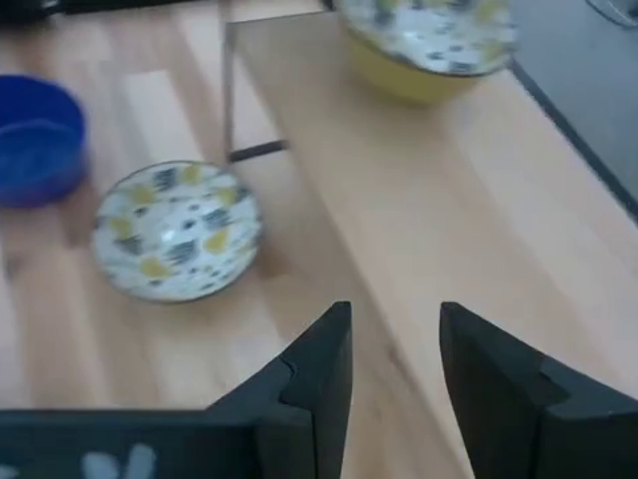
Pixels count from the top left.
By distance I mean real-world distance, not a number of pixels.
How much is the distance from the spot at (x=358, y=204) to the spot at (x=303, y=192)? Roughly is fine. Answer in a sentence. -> The spot at (x=358, y=204) and the spot at (x=303, y=192) are 0.18 metres apart.
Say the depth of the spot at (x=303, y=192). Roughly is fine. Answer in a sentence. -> Seen from the camera, the spot at (x=303, y=192) lies at a depth of 0.43 metres.
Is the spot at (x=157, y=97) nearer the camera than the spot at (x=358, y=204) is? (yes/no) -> No
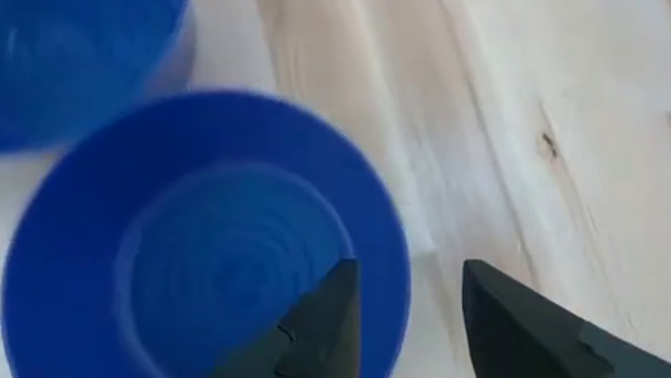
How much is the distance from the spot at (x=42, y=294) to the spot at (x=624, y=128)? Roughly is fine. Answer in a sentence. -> The spot at (x=42, y=294) and the spot at (x=624, y=128) are 0.22 metres apart.
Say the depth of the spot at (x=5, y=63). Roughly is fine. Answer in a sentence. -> Seen from the camera, the spot at (x=5, y=63) lies at a depth of 0.21 metres.
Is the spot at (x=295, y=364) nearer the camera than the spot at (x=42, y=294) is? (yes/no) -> Yes
